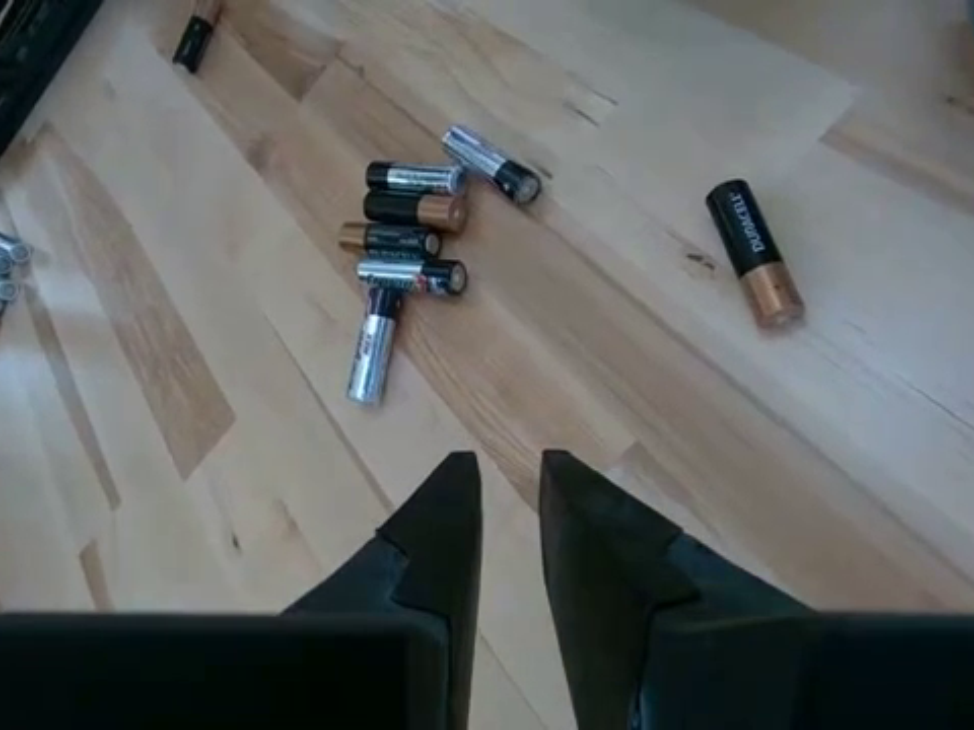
[request] Suppose two copies of the black-and-copper battery at (772, 295) slid sideways at the same speed in opposite directions. Which way, right or left, is the one that exits the photo last going?
A. left B. right
[reply] A.
[request] Knock the copper-topped battery at (439, 211) into the black-and-copper battery at (772, 295): which way does the black-and-copper battery at (772, 295) go on camera, right or left?
A. left B. right
[reply] B.
